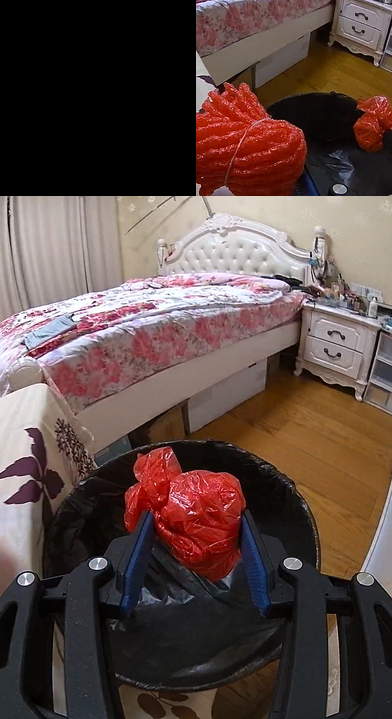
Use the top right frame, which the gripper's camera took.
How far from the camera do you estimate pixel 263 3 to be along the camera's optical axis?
2.749 feet

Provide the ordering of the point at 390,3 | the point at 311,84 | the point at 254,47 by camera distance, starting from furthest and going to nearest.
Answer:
the point at 390,3
the point at 311,84
the point at 254,47

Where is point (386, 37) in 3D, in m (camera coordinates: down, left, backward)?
(-0.516, -0.845, -1.561)

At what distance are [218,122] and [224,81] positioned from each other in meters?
0.83

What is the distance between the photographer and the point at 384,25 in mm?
1496

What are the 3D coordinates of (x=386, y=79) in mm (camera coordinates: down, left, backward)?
(-155, -826, -1593)

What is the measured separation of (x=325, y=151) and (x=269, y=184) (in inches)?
12.56

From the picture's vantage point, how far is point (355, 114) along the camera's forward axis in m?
0.35

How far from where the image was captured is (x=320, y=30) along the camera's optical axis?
193.9 centimetres

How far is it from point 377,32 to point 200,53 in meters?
1.47

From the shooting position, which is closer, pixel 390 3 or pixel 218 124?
pixel 218 124

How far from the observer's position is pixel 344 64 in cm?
165.1

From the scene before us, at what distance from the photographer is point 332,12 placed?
1704 millimetres

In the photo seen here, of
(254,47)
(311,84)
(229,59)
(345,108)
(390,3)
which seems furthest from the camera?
(390,3)

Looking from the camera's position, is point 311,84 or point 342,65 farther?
point 342,65

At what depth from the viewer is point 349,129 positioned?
0.37 m

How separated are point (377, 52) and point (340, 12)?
18.65 inches

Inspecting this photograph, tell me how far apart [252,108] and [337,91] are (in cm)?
127.9

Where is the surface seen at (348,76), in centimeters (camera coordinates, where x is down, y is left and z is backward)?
(-16.4, -42.8, -150.7)

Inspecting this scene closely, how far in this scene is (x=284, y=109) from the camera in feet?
1.07

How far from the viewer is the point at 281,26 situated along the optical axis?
106.3cm

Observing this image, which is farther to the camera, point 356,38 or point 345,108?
point 356,38

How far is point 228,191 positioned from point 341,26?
179.1 centimetres
